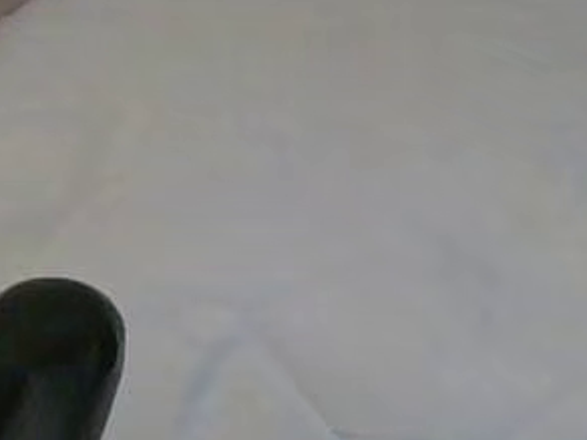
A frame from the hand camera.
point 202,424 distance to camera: 0.319m
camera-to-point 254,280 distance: 0.392m
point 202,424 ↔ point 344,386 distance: 0.062m
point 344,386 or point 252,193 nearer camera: point 344,386
